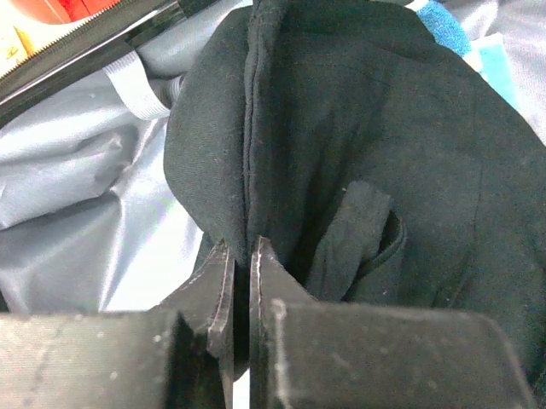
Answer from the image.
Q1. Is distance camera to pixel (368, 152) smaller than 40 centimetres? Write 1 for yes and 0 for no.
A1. 1

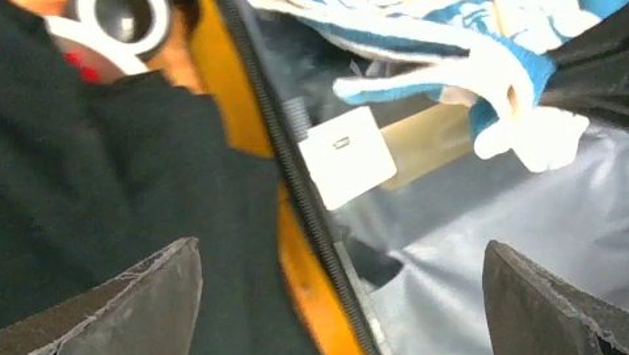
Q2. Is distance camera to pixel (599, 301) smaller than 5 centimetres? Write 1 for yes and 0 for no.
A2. 0

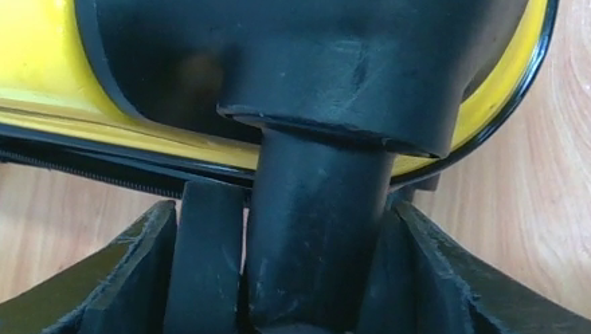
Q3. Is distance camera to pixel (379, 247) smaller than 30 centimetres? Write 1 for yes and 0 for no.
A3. 1

